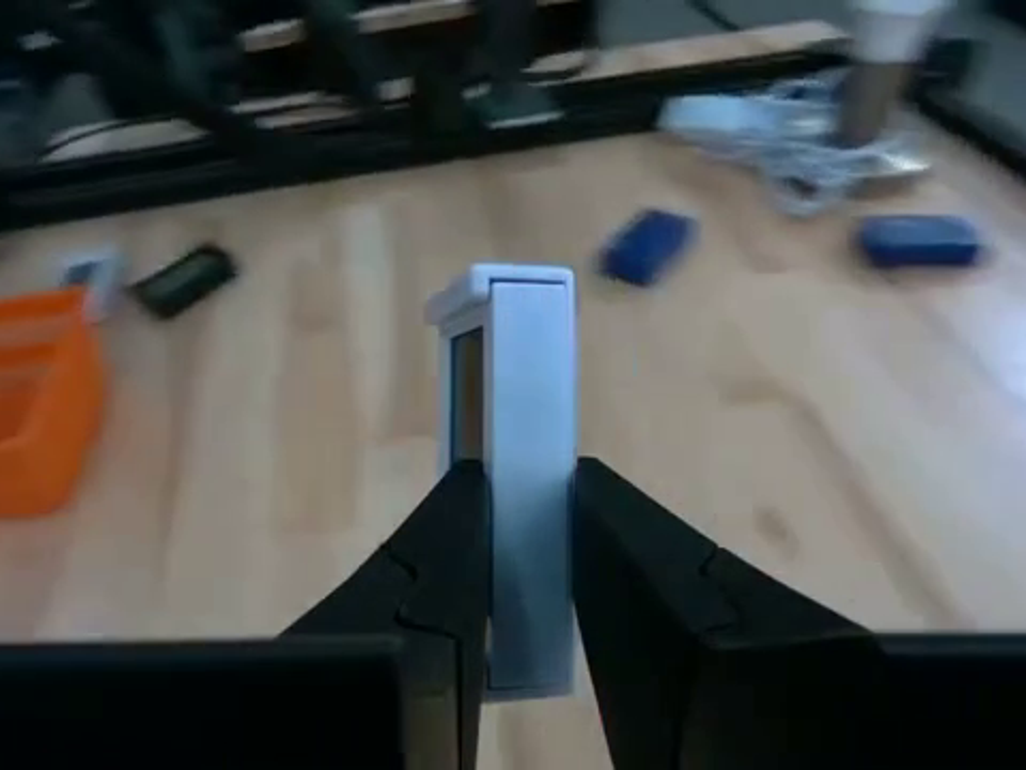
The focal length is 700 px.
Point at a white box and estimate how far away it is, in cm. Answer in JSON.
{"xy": [518, 428], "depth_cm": 10.3}
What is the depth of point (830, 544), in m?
0.286
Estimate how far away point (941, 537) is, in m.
0.282
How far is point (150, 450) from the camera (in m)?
0.354
